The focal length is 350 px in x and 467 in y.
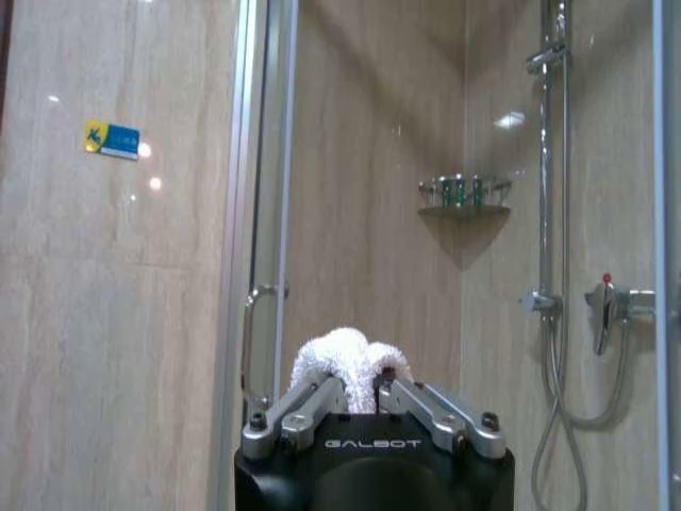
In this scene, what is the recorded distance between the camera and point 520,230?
1.100 m

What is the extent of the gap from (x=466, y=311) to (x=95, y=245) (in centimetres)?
111.4

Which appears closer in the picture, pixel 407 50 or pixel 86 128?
pixel 86 128

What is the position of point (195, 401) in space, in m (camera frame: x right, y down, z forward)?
(-0.383, 0.279, 0.902)

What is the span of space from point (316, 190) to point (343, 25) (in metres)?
0.420

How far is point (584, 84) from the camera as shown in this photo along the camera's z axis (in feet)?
2.971

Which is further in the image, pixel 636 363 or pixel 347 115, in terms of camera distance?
pixel 347 115

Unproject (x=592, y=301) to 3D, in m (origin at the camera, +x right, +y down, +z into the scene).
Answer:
(0.653, 0.083, 0.895)

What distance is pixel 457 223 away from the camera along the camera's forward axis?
1216mm

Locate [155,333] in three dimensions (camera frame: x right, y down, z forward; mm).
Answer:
(-473, 141, 878)

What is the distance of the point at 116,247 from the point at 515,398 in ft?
3.872

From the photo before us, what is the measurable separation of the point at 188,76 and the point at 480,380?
1.161 m

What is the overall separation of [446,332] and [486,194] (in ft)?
1.219

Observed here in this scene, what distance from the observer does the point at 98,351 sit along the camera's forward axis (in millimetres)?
835

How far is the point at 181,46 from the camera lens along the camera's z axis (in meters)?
0.945

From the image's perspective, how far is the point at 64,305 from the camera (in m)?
0.817

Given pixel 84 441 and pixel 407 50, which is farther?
pixel 407 50

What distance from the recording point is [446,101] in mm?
1238

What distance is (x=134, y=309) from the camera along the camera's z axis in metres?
0.865

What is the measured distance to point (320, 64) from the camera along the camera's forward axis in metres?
1.072
